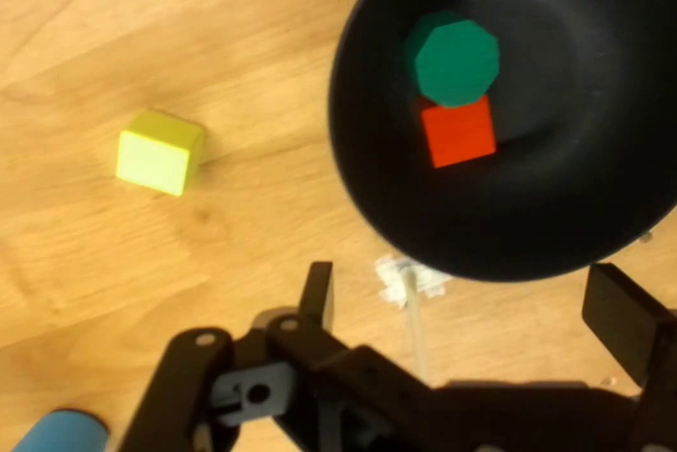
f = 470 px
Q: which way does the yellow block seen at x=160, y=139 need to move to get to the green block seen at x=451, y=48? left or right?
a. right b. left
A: a
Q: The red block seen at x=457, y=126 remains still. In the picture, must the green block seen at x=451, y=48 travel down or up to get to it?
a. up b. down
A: b
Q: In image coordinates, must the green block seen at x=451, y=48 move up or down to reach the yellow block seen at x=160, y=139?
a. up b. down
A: b
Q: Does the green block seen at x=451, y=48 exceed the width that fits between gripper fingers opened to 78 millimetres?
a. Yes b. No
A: b
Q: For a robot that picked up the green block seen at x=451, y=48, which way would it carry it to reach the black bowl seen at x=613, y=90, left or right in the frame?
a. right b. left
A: a
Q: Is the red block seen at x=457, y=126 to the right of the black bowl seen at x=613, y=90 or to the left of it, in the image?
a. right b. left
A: b
